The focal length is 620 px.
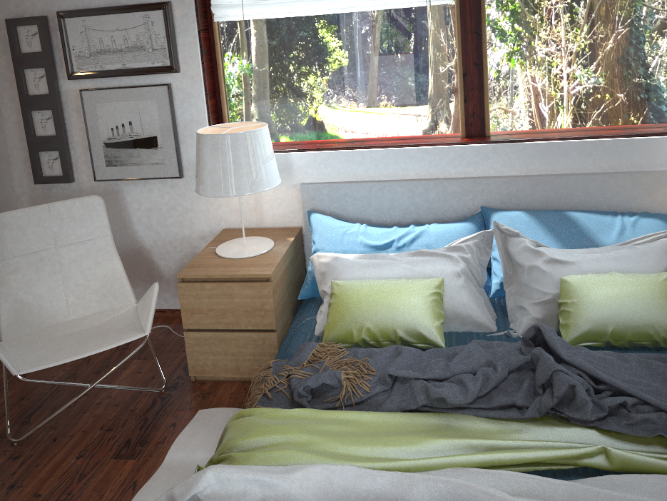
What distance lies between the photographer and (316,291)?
2962 mm

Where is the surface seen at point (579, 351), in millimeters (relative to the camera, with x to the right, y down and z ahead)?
(786, 315, 2078)

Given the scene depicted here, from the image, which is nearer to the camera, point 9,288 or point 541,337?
point 541,337

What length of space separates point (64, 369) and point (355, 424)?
6.00 ft

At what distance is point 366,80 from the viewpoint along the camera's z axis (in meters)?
3.10

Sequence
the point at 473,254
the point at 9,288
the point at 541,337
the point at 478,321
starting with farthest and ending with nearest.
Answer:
the point at 9,288
the point at 473,254
the point at 478,321
the point at 541,337

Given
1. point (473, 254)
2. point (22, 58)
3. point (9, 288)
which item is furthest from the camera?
point (22, 58)

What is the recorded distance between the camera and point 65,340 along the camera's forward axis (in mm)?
2839

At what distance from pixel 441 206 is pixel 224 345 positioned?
1211mm

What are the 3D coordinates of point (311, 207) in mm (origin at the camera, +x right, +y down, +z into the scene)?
(-113, -221, 3207)

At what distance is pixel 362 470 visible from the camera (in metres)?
1.76

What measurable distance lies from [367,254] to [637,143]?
1.37 meters

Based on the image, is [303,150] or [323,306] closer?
[323,306]

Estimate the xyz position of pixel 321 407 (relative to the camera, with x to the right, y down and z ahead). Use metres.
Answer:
(-0.04, 0.49, 2.12)

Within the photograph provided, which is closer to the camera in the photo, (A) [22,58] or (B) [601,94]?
(B) [601,94]

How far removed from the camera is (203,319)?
2841 millimetres

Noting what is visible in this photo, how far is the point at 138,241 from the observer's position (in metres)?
3.49

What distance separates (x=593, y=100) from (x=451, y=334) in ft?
4.53

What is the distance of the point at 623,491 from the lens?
66.3 inches

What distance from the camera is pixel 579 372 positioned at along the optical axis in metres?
1.95

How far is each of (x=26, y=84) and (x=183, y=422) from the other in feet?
6.37

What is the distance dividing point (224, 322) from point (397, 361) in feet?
3.22

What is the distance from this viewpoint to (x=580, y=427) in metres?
1.85
